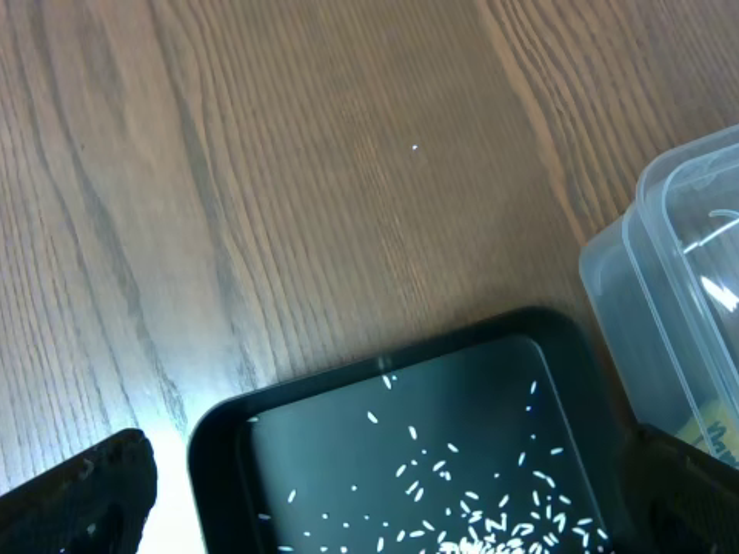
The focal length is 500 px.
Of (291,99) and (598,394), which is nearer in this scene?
(598,394)

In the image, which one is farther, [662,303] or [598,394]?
[598,394]

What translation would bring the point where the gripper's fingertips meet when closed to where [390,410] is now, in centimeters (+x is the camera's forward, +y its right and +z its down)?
(16.4, 0.9, 3.5)

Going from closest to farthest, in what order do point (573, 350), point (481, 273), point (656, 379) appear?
point (656, 379) < point (573, 350) < point (481, 273)

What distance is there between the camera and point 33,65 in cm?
30.5

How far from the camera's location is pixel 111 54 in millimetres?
305

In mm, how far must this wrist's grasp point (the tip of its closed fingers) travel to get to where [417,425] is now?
169

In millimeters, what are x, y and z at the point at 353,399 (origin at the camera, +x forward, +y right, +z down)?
(261, -8, 64)

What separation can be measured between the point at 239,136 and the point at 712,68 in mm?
284

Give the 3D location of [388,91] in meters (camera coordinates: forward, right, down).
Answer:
(0.295, 0.012, -0.110)

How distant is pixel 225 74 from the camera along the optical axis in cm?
30.0

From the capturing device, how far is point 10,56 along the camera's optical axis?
307mm

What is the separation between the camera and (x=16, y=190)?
29.1 centimetres

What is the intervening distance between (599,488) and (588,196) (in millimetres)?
156

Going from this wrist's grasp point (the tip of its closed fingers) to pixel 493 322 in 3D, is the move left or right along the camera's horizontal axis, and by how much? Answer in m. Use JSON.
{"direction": "right", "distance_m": 0.063}

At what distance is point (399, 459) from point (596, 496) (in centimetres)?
10.1

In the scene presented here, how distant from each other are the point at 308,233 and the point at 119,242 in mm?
107

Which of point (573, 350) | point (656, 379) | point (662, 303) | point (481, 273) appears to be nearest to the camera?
point (662, 303)

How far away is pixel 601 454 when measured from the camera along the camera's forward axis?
244 millimetres

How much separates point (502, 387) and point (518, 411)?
15 mm

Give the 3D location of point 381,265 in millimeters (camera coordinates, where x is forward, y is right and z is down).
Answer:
(276, 7, -6)

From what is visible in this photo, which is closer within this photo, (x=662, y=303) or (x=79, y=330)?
(x=662, y=303)

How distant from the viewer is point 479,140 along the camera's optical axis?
288mm

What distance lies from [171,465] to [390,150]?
20.7cm

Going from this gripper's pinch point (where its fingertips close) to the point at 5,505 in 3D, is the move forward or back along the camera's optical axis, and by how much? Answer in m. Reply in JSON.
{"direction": "back", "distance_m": 0.029}

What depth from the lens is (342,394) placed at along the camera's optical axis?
26.1 cm

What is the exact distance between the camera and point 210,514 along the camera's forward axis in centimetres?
23.5
